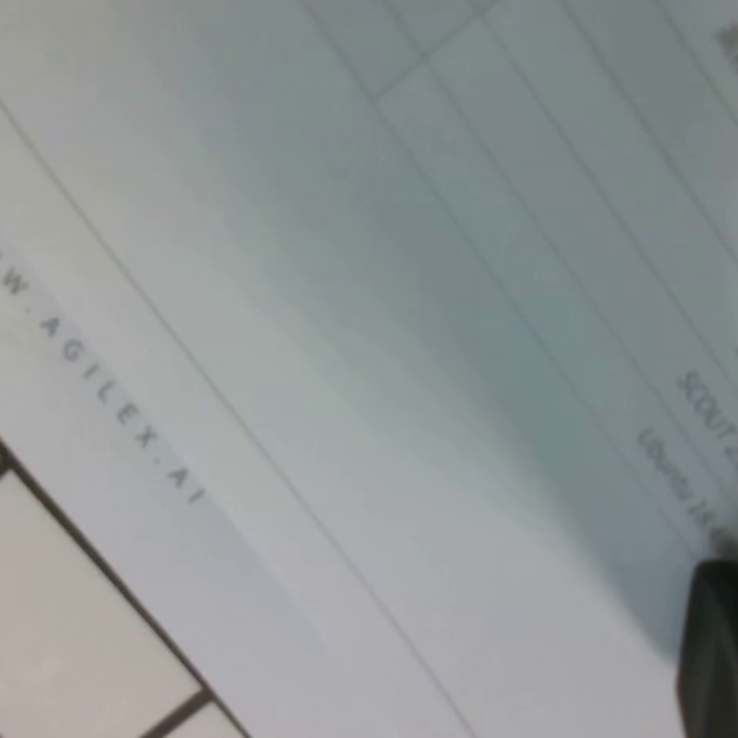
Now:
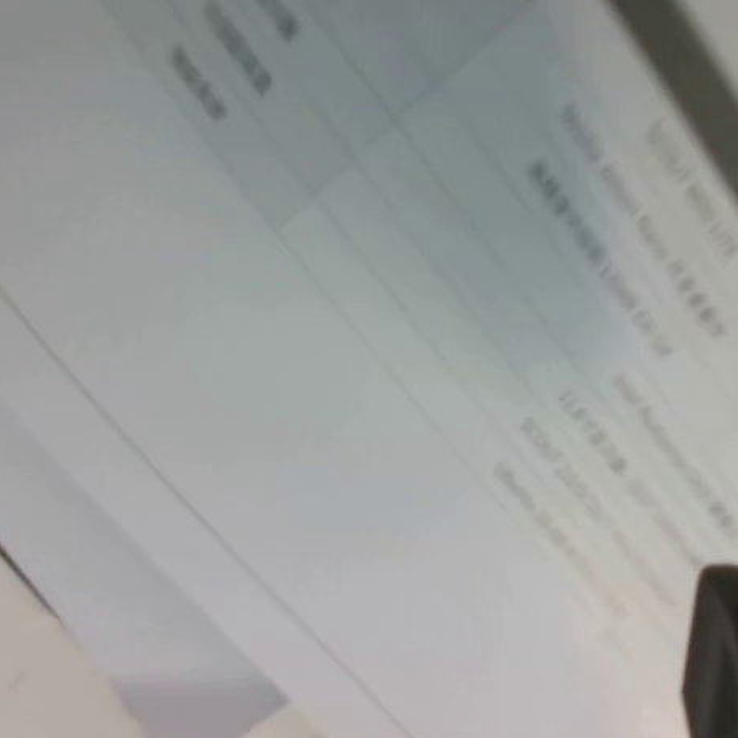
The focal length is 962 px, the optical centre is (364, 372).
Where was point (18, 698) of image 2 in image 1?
out of view
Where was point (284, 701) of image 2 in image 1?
out of view
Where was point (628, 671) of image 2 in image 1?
out of view
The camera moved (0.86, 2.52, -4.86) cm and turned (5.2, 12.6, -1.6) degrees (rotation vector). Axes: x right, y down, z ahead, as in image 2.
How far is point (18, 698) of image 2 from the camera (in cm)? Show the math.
Same point in image 1: out of view, so can't triangulate
Estimated depth ≈ 18.3 cm
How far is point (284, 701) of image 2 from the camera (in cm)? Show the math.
Same point in image 1: out of view, so can't triangulate
Estimated depth ≈ 18.2 cm
